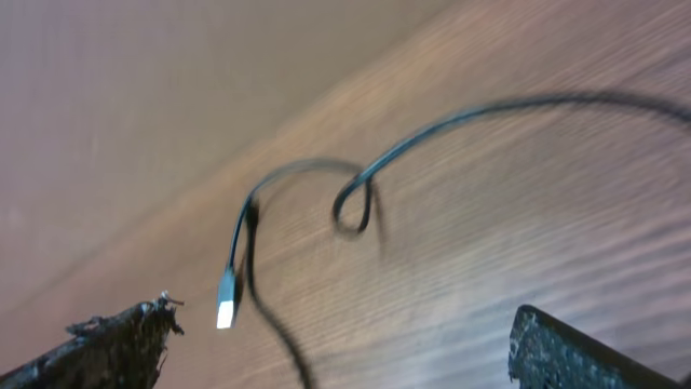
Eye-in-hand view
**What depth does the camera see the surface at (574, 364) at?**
Approximately 0.07 meters

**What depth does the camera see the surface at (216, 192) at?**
Approximately 0.39 meters

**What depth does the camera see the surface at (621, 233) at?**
Approximately 0.16 meters

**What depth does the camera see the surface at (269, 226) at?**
Approximately 0.31 meters

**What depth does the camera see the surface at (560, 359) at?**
Approximately 0.07 meters

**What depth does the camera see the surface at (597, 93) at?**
Approximately 0.20 meters

